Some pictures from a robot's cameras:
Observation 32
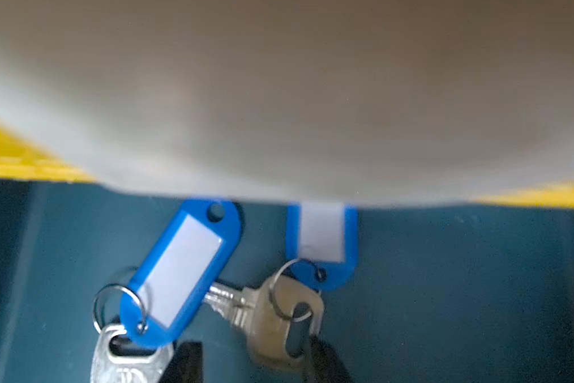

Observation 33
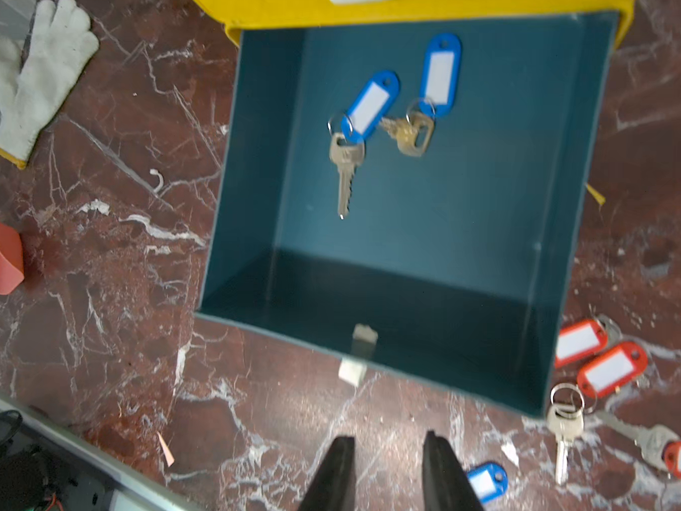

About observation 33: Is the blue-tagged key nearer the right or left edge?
right
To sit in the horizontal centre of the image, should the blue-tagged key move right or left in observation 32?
right
